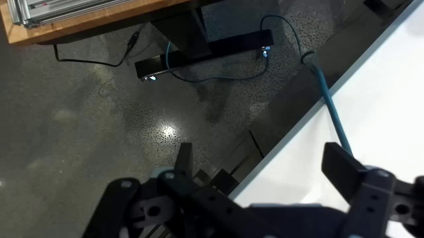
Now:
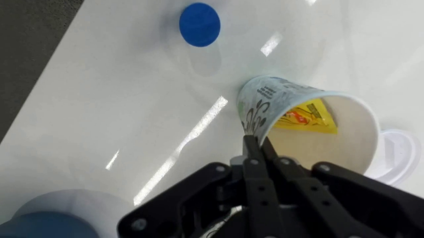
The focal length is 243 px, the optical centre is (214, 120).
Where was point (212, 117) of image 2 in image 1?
out of view
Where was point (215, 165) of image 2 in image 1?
on the gripper
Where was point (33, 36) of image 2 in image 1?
[124, 160]
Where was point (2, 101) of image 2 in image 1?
[87, 208]
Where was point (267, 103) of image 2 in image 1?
out of view
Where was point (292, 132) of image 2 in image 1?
out of view
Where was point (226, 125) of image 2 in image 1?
out of view
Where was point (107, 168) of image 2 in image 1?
out of view
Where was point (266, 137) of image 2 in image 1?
on the gripper
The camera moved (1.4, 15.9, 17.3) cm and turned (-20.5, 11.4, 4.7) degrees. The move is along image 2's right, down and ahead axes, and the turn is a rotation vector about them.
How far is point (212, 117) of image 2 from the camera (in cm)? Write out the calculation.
In image 1: out of view, so can't triangulate
Estimated depth ≈ 26.9 cm
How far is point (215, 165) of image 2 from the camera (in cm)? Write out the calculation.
In image 1: it moves with the camera, so can't triangulate
Estimated depth ≈ 12.1 cm
